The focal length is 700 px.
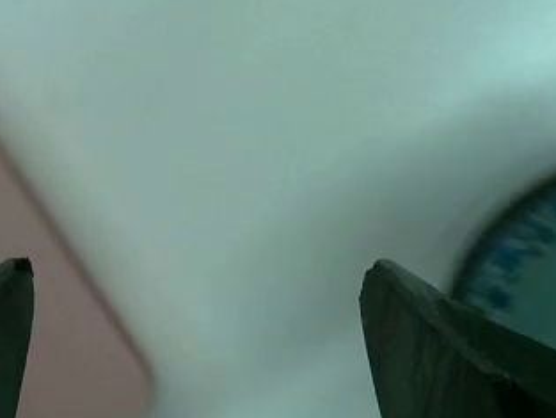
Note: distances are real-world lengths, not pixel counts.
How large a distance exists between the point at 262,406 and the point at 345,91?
14.9 centimetres

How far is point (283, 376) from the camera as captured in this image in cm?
32.2

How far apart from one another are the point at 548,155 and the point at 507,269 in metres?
0.04

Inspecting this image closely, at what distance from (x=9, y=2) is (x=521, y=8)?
10.18 inches

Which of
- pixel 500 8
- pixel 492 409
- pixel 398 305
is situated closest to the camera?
pixel 492 409

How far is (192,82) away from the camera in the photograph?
322mm

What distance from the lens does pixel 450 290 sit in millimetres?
284

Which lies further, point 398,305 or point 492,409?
point 398,305

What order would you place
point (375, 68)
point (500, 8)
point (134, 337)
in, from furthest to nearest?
point (134, 337) → point (375, 68) → point (500, 8)

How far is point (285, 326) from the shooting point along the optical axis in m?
0.32

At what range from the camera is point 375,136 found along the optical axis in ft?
0.95

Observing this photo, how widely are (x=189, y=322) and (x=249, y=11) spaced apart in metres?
0.15

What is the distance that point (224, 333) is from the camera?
33.4cm

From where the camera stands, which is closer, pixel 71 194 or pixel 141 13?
pixel 141 13

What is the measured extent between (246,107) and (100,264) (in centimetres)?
11.8

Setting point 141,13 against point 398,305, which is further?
point 141,13

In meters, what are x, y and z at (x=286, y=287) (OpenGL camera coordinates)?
(0.003, -0.035, -0.316)

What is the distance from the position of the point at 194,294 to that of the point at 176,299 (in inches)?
0.43

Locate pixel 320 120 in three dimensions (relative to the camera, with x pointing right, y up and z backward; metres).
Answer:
(0.017, 0.038, -0.298)

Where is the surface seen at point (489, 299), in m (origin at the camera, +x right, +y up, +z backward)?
(0.079, -0.034, -0.274)

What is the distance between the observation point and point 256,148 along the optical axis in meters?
0.31

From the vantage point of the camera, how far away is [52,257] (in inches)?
12.94

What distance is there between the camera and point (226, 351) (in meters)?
0.34
